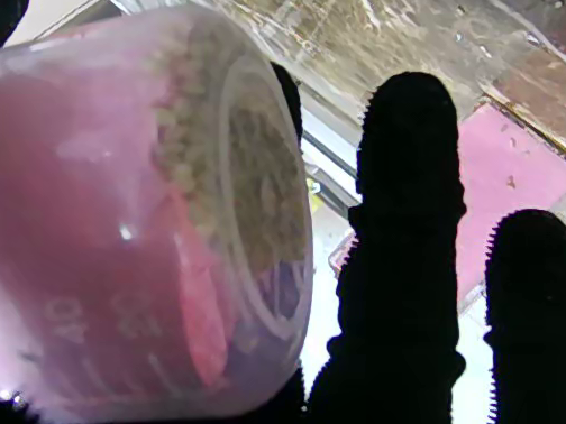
- Tell me how far it is between point (195, 250) and point (391, 338). Report lengths in centimetres. A rough figure will do. Use a full sentence.
- A string stretched from point (195, 250) to point (391, 338) would measure 6 cm.
- What distance is point (391, 338) from the camera at? Report lengths in centimetres. A rough figure will do. Use a full sentence.
- Measured from the camera, point (391, 338) is 13 cm away.
- Is point (195, 250) in excess of 10 cm from the lens? (Y/N)
- N.
